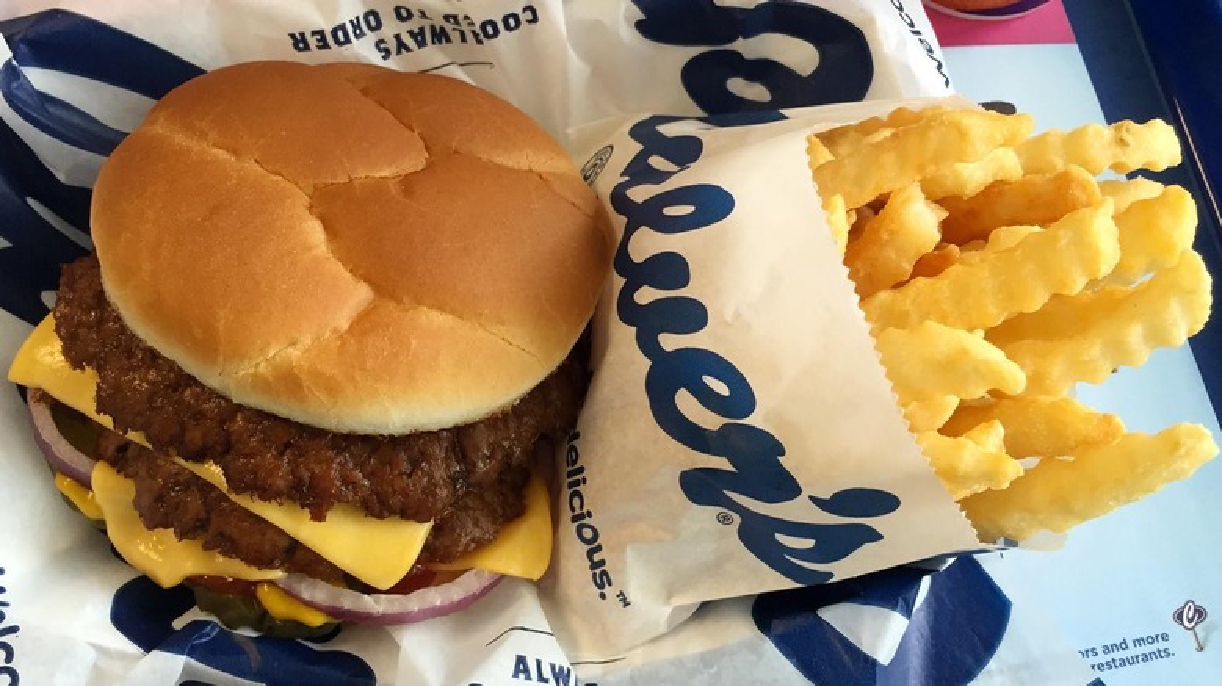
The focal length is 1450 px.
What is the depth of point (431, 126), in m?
0.328
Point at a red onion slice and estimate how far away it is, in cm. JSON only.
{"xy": [390, 602], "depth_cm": 33.2}
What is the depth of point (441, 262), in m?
0.301
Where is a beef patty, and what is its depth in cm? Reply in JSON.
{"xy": [304, 453], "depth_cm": 30.0}
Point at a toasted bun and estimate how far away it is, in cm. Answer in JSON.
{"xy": [351, 241], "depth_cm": 30.0}
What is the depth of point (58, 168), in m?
0.352
